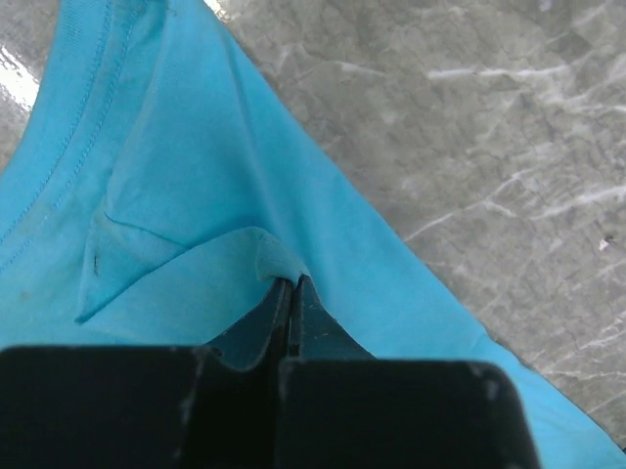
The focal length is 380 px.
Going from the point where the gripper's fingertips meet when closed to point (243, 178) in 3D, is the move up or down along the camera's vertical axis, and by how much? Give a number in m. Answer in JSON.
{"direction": "up", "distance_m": 0.043}

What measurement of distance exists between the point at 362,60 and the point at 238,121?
0.061m

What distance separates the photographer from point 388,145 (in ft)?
0.617

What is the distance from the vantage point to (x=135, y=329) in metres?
0.183

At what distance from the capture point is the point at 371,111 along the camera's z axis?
17.8 cm

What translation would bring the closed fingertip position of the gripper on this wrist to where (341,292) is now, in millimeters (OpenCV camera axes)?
(23, 13, 63)

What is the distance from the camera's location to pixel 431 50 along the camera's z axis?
17.4cm

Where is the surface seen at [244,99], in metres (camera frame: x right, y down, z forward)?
(-0.027, -0.056, 0.155)

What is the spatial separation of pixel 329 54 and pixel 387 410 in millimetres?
160

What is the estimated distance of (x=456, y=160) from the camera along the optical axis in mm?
203

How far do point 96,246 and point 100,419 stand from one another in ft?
0.495

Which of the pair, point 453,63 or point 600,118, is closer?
point 453,63

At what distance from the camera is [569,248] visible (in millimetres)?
261

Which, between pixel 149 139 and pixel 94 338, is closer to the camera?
pixel 149 139

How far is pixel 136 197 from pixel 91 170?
0.063 ft

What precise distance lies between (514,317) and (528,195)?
9.7 centimetres

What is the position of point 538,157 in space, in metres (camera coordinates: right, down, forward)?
(0.131, -0.046, 0.219)

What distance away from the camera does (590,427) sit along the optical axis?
390 millimetres

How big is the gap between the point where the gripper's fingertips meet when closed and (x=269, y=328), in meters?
0.059

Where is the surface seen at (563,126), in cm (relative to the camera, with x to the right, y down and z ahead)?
(14.3, -6.3, 21.5)

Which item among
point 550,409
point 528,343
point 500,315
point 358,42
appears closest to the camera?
point 358,42

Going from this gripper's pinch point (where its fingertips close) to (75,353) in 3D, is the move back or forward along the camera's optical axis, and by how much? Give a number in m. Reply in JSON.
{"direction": "back", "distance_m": 0.115}

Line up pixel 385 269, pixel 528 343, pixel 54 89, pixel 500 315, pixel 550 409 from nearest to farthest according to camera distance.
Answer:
pixel 54 89 < pixel 385 269 < pixel 500 315 < pixel 528 343 < pixel 550 409

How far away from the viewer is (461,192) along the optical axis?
0.214 m

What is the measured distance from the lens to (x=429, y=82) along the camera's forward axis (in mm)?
180

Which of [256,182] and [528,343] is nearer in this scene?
[256,182]
